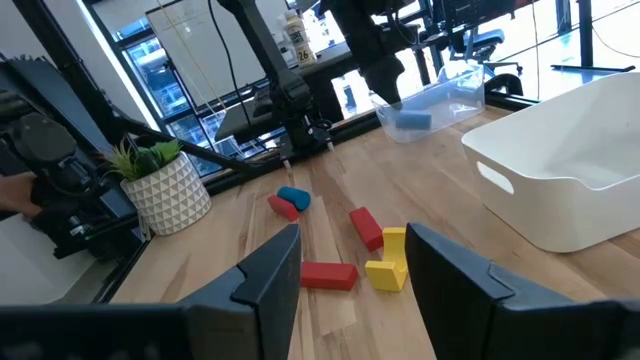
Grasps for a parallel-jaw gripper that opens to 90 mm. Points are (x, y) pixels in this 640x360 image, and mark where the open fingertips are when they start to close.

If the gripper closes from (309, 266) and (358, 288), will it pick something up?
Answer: Yes

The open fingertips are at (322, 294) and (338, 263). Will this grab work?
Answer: Yes

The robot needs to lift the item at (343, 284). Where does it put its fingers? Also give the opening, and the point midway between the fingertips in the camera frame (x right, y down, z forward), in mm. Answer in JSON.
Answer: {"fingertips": [[319, 298], [339, 260]], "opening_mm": 55, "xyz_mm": [5, 106, 352]}

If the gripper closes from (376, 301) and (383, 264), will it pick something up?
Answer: Yes

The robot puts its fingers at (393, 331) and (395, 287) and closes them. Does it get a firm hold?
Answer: No

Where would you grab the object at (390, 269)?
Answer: [[383, 305], [394, 259]]

